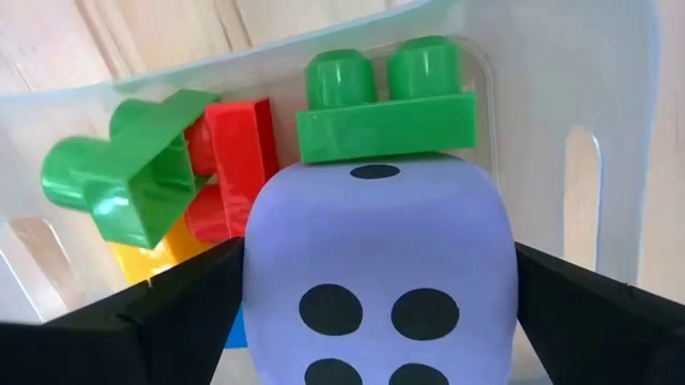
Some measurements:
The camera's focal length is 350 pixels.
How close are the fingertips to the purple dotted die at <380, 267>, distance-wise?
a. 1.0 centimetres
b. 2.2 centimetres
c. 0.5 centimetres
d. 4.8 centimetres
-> b.
